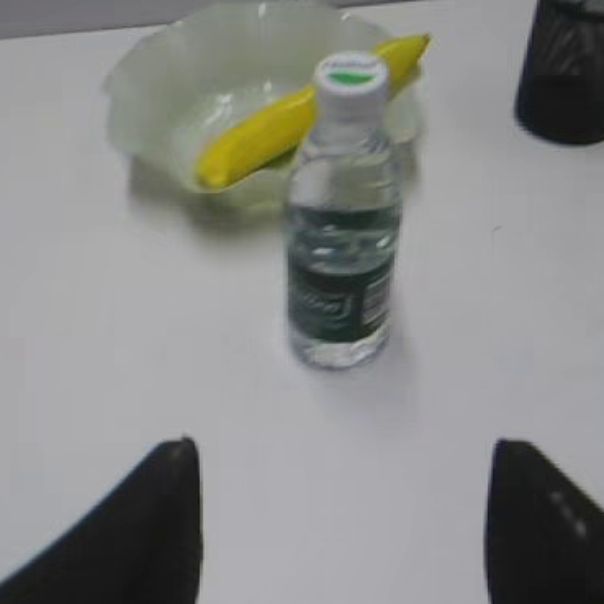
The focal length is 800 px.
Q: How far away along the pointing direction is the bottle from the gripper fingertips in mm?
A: 247
